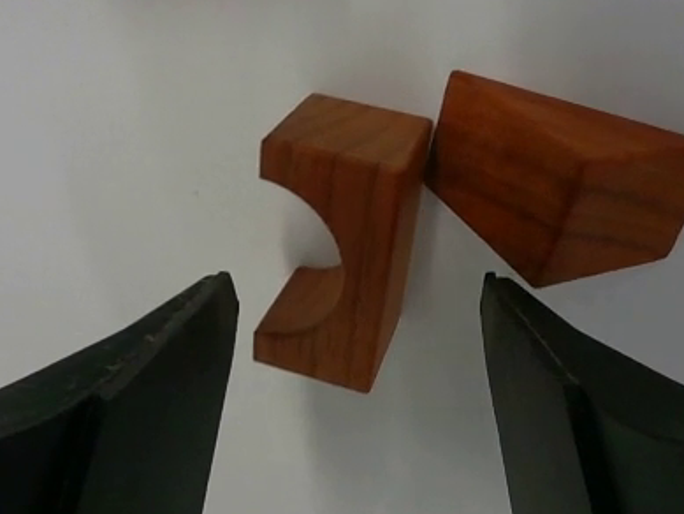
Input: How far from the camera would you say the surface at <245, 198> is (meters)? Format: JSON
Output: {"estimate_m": 0.181}
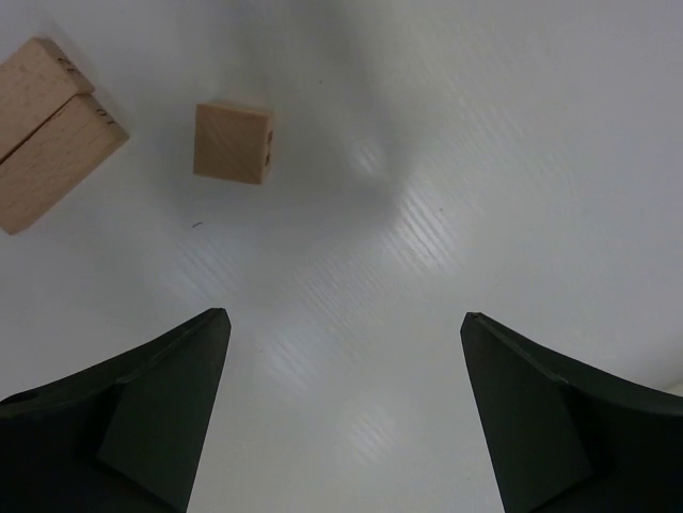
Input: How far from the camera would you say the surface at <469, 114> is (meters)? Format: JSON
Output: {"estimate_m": 0.209}
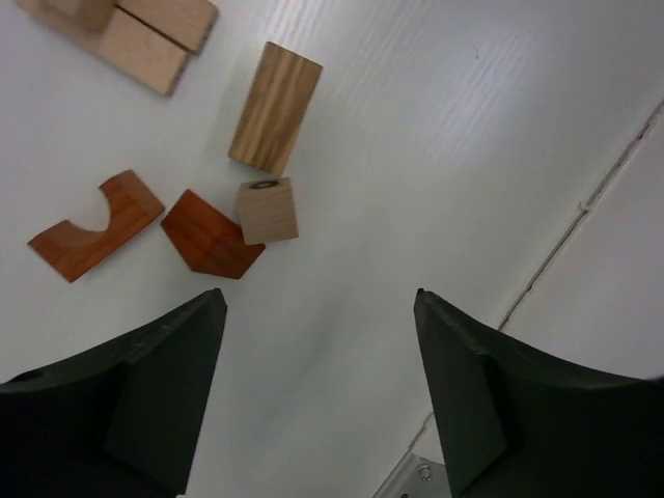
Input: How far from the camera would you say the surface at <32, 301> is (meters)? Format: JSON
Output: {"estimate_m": 0.250}
